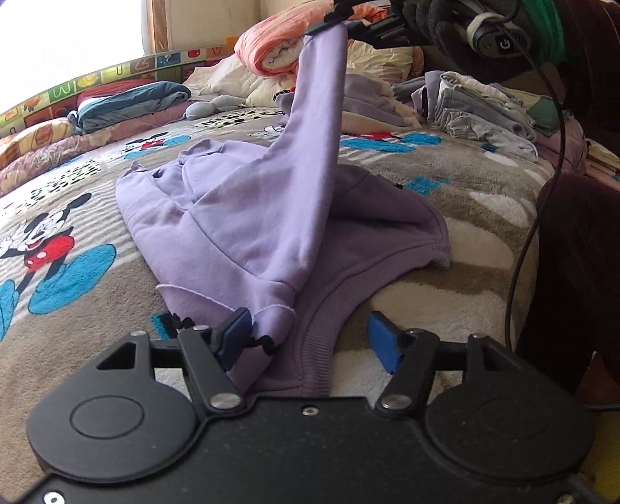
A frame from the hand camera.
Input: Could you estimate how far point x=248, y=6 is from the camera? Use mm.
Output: 1496 mm.
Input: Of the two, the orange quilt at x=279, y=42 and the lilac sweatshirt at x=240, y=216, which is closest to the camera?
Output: The lilac sweatshirt.
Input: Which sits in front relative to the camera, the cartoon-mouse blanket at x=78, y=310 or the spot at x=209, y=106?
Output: The cartoon-mouse blanket.
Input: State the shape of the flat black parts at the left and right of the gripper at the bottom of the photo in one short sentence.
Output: They are rounded, roughly circular discs.
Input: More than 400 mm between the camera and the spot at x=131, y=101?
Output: Yes.
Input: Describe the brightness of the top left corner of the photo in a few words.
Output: Very bright and overexposed.
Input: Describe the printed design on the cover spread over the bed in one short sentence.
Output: It has cartoon mouse figures with blue, red and black details on a grey-brown background.
